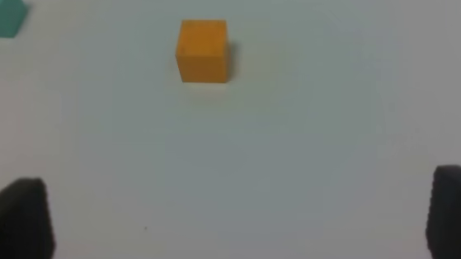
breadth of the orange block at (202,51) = 4.3 cm
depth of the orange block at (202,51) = 41.0 cm
